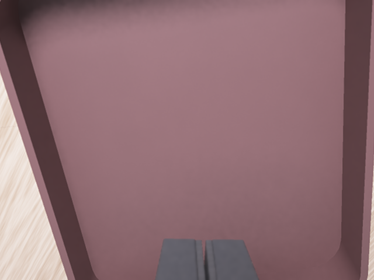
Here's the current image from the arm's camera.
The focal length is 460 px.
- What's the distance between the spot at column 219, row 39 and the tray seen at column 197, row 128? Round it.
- 5 cm
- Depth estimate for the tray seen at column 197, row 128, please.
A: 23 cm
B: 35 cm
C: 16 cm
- A
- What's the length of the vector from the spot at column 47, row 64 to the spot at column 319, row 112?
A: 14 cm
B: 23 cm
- A
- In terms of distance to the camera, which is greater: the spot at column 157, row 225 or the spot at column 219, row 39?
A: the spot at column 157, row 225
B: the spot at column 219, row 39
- A
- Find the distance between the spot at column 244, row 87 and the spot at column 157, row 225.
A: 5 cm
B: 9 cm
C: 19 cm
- B
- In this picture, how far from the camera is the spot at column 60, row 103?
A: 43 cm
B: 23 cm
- B
